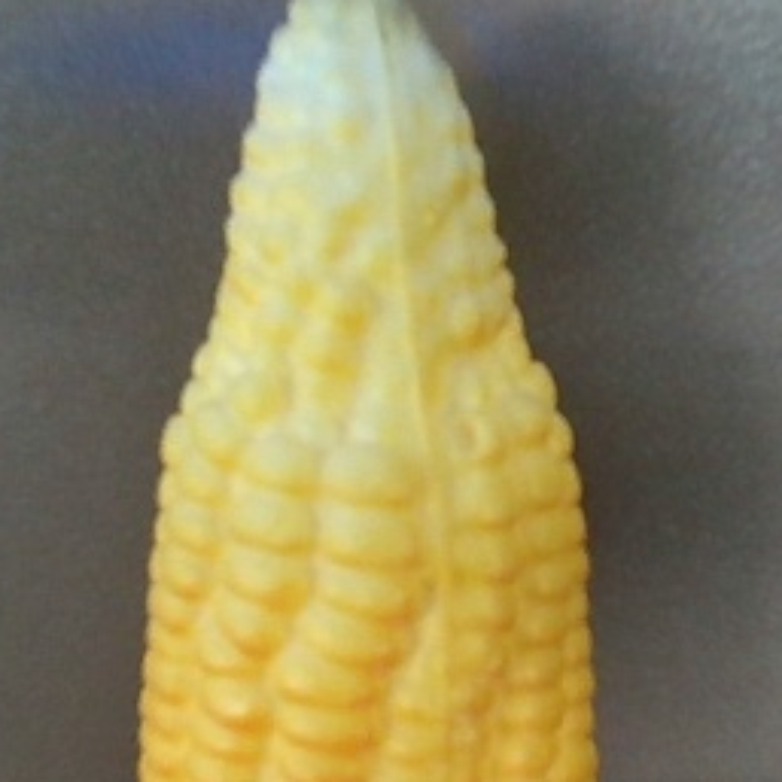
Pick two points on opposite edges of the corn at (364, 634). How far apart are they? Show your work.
Real size ≈ 4.0 cm
Edge pixels: (147, 634), (591, 634)
Size in the image = 591 - 147 = 444 px
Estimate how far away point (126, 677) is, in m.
0.14
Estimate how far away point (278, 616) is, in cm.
9.7
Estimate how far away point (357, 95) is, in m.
0.09
